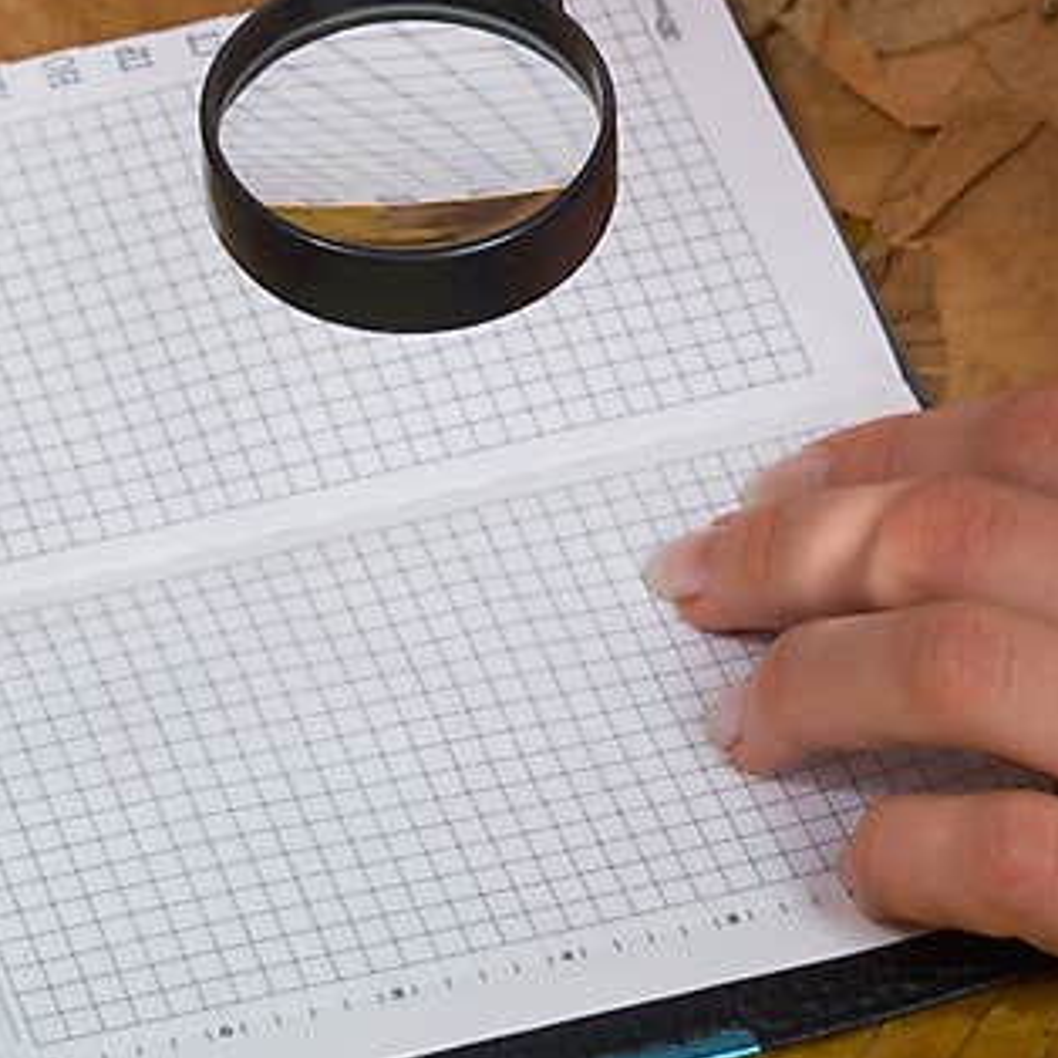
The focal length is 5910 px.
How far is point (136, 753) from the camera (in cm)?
69.1
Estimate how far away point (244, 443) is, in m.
0.72
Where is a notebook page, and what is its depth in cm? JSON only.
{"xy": [129, 348], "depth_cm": 73.1}
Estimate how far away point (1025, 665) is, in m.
0.68
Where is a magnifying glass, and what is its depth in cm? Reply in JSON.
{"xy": [432, 112], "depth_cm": 67.3}
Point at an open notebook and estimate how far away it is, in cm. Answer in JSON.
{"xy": [234, 604], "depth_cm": 70.6}
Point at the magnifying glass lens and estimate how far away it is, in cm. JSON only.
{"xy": [409, 133], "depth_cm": 67.1}
